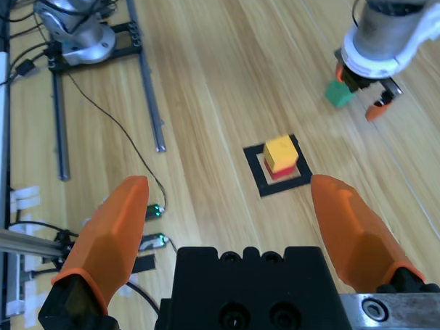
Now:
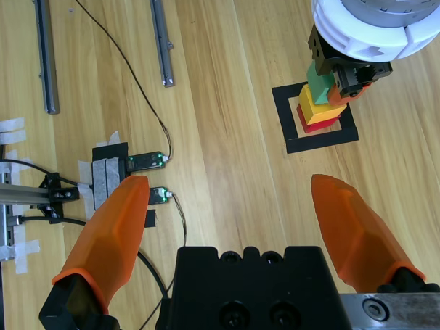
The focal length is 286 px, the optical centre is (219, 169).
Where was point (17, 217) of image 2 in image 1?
[30, 272]
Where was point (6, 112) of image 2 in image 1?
[23, 182]
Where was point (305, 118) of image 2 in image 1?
[270, 167]
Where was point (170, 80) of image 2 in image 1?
[163, 148]
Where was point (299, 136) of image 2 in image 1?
[268, 183]
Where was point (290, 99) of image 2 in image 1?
[257, 155]
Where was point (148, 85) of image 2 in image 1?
[144, 153]
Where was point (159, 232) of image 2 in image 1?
[159, 273]
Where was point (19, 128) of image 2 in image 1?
[35, 195]
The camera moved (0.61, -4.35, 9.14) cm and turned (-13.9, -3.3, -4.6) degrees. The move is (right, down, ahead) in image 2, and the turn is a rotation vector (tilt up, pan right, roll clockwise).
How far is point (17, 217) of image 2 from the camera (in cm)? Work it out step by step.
In image 1: (30, 272)
Lens distortion: small
Corrected for the turn = (30, 272) rotated by (13.9, 3.3, 4.6) degrees = (57, 183)
Shift in x = 57 - 17 = 40 px
Pixels from centre = 57 - 219 = -162 px
Depth = (focal length · move right - pixels from centre · move ahead) / shift = (286 · 0.61 - (-162) · 9.14) / 40 = (174.46 - (-1480.68)) / 40 = 1655.14 / 40 = 41.4 cm
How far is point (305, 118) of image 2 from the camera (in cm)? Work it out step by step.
In image 1: (270, 167)
Lens distortion: small
Corrected for the turn = (270, 167) rotated by (13.9, 3.3, 4.6) degrees = (292, 101)
Shift in y = 101 - 118 = -17 px
Pixels from centre = 101 - 169 = -68 px
Depth = (focal length · move down - pixels from centre · move ahead) / shift = (286 · (-4.35) - (-68) · 9.14) / (-17) = (-1244.1 - (-621.52)) / (-17) = -622.58 / (-17) = 36.6 cm
